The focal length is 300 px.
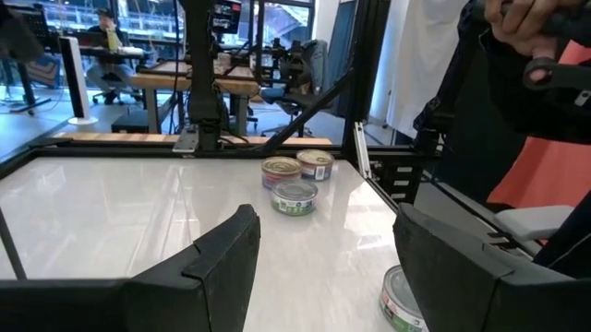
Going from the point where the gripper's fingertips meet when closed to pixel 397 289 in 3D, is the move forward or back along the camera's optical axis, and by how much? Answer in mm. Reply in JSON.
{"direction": "forward", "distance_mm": 233}

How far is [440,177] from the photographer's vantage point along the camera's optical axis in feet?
9.22

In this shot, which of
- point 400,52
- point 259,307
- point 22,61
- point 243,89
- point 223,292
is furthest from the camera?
point 400,52

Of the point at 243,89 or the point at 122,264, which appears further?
the point at 243,89

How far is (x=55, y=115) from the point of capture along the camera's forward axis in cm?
337.0

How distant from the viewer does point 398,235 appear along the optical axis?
0.330 ft

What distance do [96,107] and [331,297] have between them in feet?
13.43

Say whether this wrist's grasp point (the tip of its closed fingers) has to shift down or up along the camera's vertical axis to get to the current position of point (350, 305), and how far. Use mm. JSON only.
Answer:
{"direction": "down", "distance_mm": 146}

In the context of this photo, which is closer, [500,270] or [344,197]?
[500,270]

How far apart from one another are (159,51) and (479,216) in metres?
3.70

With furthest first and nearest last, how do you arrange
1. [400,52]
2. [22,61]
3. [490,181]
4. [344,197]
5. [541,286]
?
[400,52], [490,181], [344,197], [22,61], [541,286]

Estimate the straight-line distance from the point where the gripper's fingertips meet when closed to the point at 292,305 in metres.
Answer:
0.28

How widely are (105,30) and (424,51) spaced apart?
3.35 metres

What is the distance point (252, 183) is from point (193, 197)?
12.6 cm

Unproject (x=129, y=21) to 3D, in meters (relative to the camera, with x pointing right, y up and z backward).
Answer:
(-1.913, 1.674, -3.358)

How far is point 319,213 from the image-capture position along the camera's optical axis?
0.55 m

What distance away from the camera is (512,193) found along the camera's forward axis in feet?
6.67

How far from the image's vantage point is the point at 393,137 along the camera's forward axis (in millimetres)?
3474

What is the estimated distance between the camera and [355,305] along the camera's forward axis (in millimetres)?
360

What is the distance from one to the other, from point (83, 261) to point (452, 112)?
82.7 centimetres

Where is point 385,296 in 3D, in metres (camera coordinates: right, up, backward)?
(0.100, -0.147, -0.343)

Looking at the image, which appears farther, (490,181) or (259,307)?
(490,181)

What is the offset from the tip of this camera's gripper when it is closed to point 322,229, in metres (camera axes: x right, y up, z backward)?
(0.031, -0.082, -0.393)

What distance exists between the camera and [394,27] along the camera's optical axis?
329.4cm

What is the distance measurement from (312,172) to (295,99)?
1.96 meters

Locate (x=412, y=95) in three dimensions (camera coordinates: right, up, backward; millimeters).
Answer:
(1163, 754, -3050)

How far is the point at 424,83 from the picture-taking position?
9.438 feet
